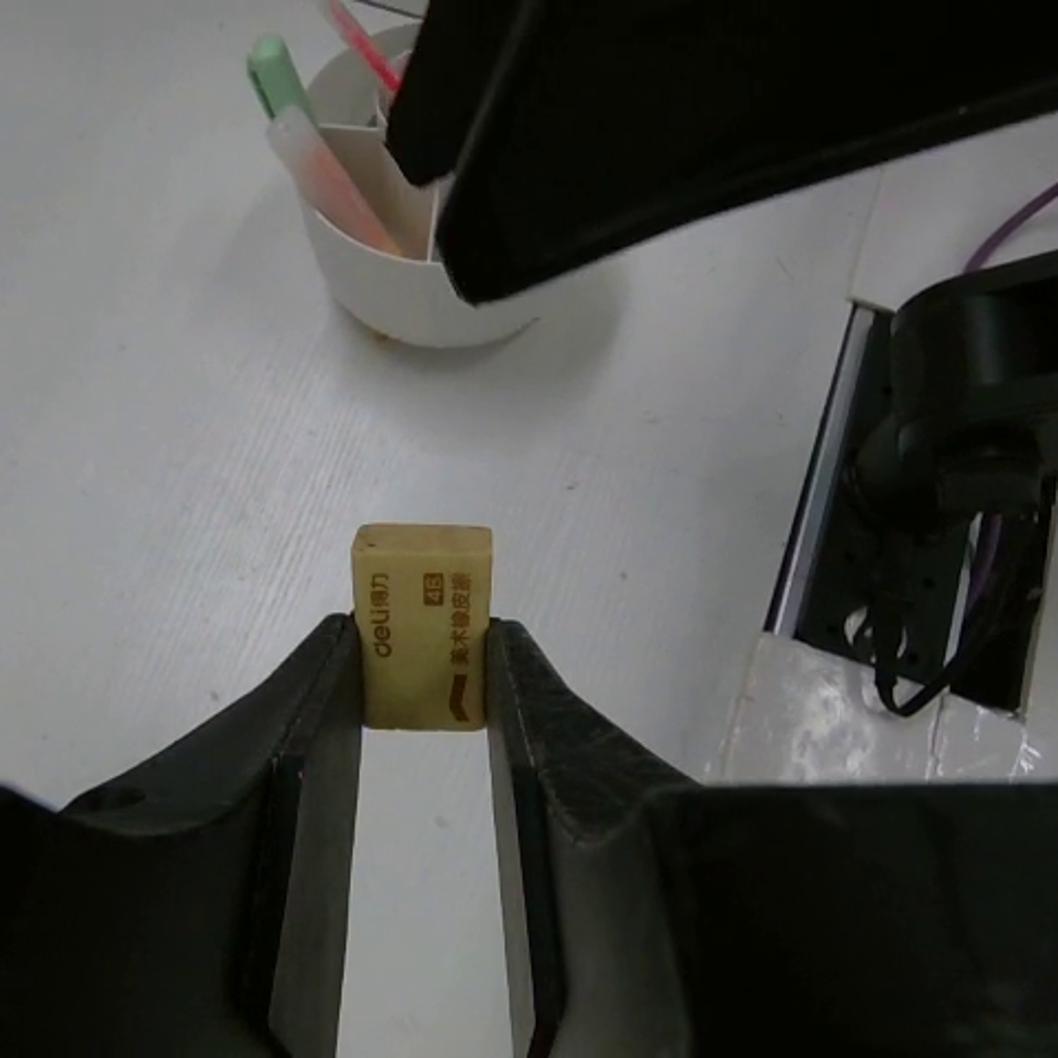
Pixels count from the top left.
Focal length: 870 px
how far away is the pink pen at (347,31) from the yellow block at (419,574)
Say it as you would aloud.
thirty-one centimetres
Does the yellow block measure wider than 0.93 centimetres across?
yep
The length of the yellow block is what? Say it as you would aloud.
three centimetres
